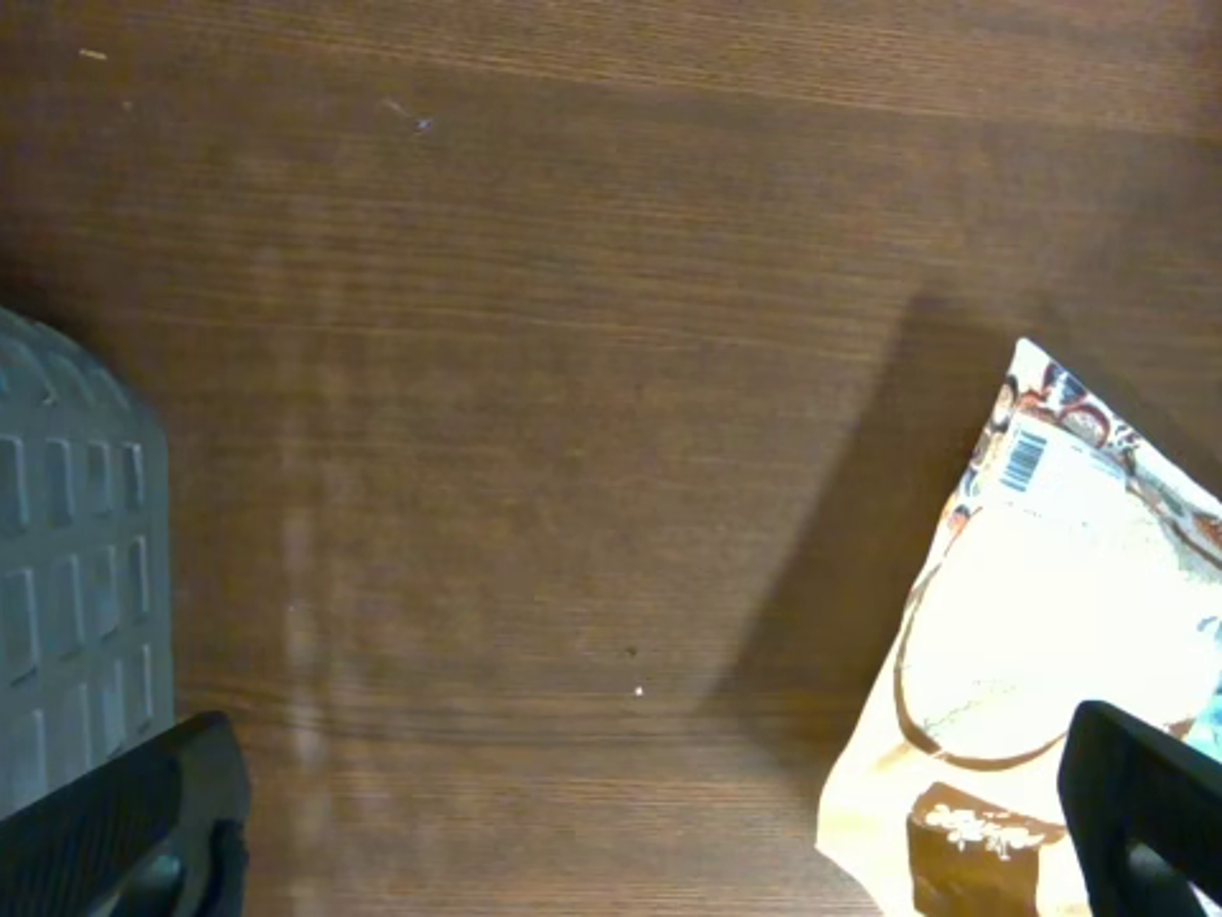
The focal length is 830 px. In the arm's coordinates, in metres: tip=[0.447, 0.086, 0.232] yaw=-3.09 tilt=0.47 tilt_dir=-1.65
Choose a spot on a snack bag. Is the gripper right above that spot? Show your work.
Snack bag: pixel (1095, 569)
Where the gripper would land: (615, 545)
Offset right in the picture ≈ 0.183 m
Offset up in the picture ≈ -0.004 m
Picture right, in the arm's axes = (cos(yaw), sin(yaw)) = (cos(-3.09), sin(-3.09)) = (-0.999, -0.052)
Picture up, in the arm's axes = (-sin(yaw), cos(yaw)) = (0.052, -0.999)
Move = offset right × picture right + offset up × picture up = 0.183 × (-0.999, -0.052) + (-0.004) × (0.052, -0.999) = (-0.183, -0.006) m
Goal = tip + move = (0.447, 0.086) + (-0.183, -0.006) = (0.264, 0.080) m
Distance to move = √((-0.183)² + (-0.006)²) = 0.183 m
Lined up (within 0.02 m)? 0.183 ≥ 0.02, so no
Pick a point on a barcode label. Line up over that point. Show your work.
Barcode label: pixel (1032, 444)
Where the gripper would land: (615, 545)
Offset right in the picture ≈ 0.159 m
Offset up in the picture ≈ 0.043 m
Picture right, in the arm's axes = (cos(yaw), sin(yaw)) = (cos(-3.09), sin(-3.09)) = (-0.999, -0.052)
Picture up, in the arm's axes = (-sin(yaw), cos(yaw)) = (0.052, -0.999)
Move = offset right × picture right + offset up × picture up = 0.159 × (-0.999, -0.052) + 0.043 × (0.052, -0.999) = (-0.157, -0.051) m
Goal = tip + move = (0.447, 0.086) + (-0.157, -0.051) = (0.290, 0.035) m
Distance to move = √((-0.157)² + (-0.051)²) = 0.165 m
Lined up before moving (within 0.02 m)? 0.165 ≥ 0.02, so no
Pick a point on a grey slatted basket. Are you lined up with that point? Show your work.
Grey slatted basket: pixel (3, 447)
Where the gripper would land: (615, 545)
Offset right in the picture ≈ -0.167 m
Offset up in the picture ≈ 0.036 m
Picture right, in the arm's axes = (cos(yaw), sin(yaw)) = (cos(-3.09), sin(-3.09)) = (-0.999, -0.052)
Picture up, in the arm's axes = (-sin(yaw), cos(yaw)) = (0.052, -0.999)
Move = offset right × picture right + offset up × picture up = -0.167 × (-0.999, -0.052) + 0.036 × (0.052, -0.999) = (0.169, -0.027) m
Goal = tip + move = (0.447, 0.086) + (0.169, -0.027) = (0.616, 0.059) m
Distance to move = √(0.169² + (-0.027)²) = 0.171 m
Lined up (within 0.02 m)? 0.171 ≥ 0.02, so no
